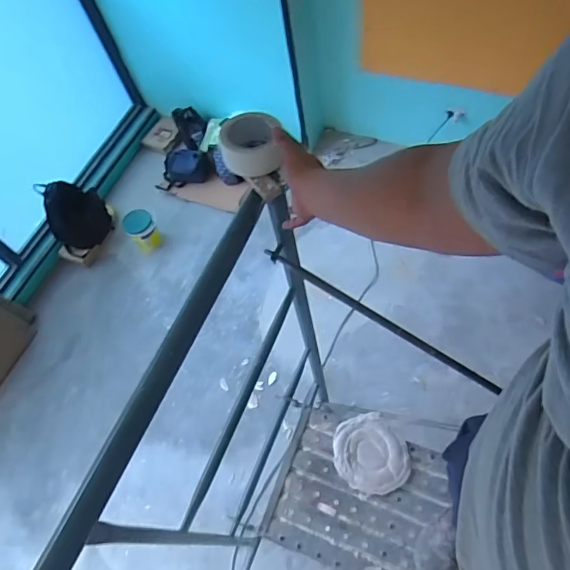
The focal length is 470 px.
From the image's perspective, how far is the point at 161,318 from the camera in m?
2.527

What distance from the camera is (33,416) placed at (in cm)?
239.6

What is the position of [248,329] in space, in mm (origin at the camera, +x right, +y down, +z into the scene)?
(-189, 229, 2426)

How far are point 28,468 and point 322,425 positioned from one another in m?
1.675

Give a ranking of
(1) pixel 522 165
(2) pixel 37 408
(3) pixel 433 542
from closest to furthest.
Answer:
(1) pixel 522 165 < (3) pixel 433 542 < (2) pixel 37 408

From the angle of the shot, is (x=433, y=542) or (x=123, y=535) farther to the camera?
(x=433, y=542)

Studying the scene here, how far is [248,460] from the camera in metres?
2.163

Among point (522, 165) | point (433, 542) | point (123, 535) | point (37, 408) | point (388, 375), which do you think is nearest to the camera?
point (522, 165)

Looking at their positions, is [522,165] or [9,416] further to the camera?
[9,416]

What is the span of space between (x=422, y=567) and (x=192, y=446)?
131.1 centimetres

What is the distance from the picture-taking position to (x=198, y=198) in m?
2.869

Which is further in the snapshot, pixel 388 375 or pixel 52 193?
pixel 52 193

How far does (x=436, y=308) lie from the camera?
2255 millimetres

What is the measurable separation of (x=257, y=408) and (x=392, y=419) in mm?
735

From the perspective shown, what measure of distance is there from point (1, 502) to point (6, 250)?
1.257 metres

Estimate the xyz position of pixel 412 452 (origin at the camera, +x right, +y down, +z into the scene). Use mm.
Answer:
(347, 455, 1281)

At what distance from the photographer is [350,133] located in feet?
9.022

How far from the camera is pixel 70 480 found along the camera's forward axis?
227.9cm

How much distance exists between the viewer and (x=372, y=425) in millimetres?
1319

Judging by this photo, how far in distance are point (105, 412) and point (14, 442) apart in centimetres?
43.2

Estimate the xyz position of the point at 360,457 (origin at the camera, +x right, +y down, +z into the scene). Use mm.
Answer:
(203, 464, 1269)

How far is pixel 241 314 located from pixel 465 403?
1.151 metres

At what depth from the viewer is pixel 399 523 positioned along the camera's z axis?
3.934ft
